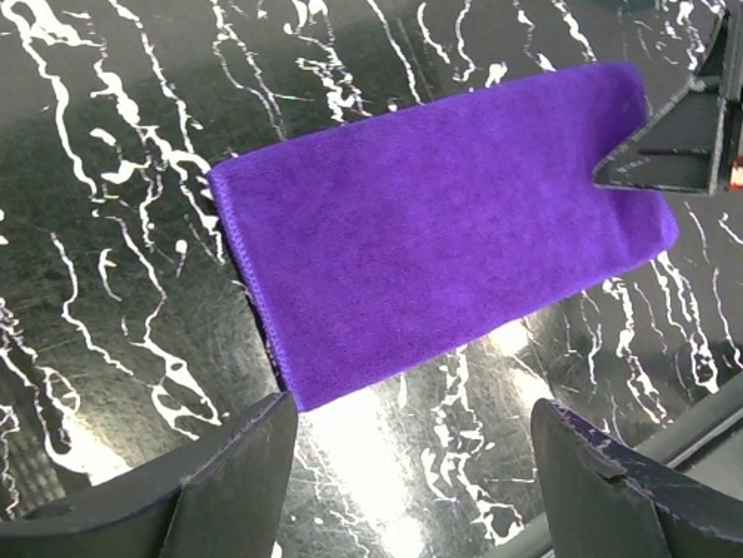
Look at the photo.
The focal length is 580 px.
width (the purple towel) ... 144 mm
